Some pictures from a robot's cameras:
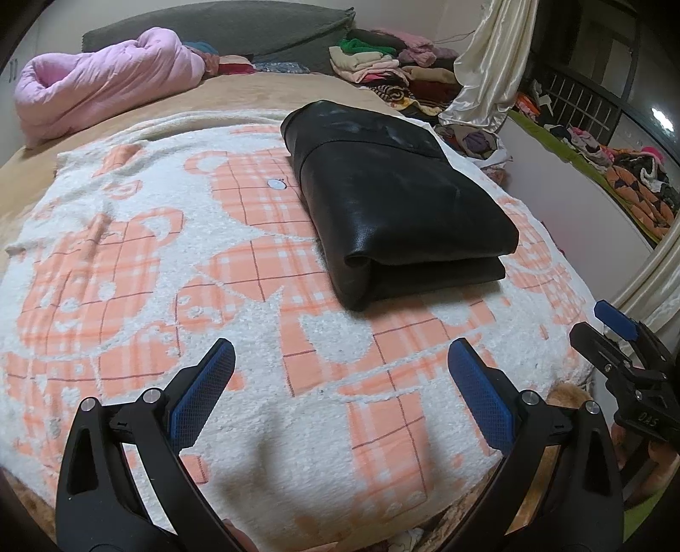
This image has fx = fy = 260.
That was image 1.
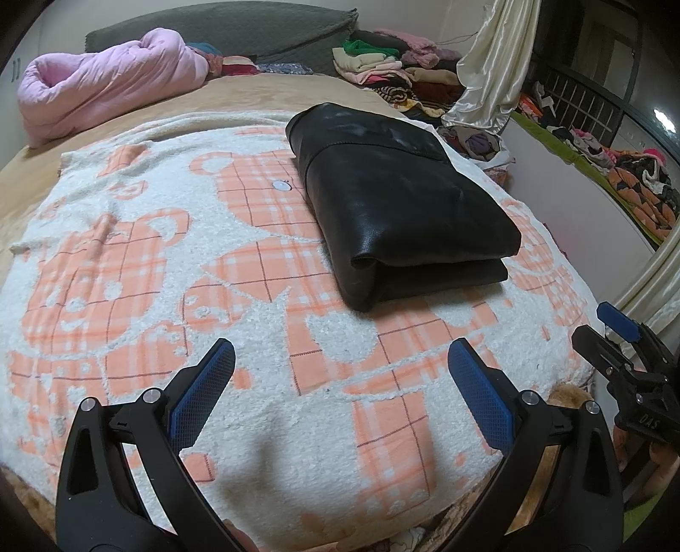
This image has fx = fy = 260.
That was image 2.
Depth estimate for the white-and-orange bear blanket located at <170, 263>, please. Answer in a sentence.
The white-and-orange bear blanket located at <170, 263> sits 8.7 in from the camera.
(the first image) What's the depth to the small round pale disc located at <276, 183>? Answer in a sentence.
The small round pale disc located at <276, 183> is at a depth of 13.7 in.
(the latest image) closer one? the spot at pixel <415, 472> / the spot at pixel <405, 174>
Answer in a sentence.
In the depth comparison of the spot at pixel <415, 472> and the spot at pixel <405, 174>, the closer one is the spot at pixel <415, 472>.
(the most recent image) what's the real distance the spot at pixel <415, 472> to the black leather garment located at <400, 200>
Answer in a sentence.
As the crow flies, the spot at pixel <415, 472> to the black leather garment located at <400, 200> is 8.7 in.
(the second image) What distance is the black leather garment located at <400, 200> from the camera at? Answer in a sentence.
Seen from the camera, the black leather garment located at <400, 200> lies at a depth of 8.4 in.
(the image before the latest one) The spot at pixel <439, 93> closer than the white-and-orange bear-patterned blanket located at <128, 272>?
no
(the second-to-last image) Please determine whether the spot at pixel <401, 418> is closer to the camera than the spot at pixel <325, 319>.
yes
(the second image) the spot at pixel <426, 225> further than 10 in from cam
no
